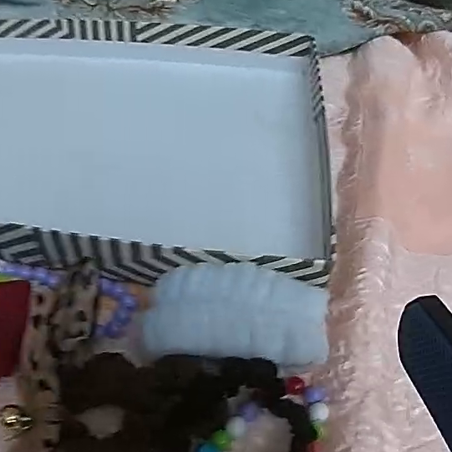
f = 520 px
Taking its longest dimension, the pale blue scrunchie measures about 3.1 in.
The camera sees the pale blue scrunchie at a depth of 8.5 in.
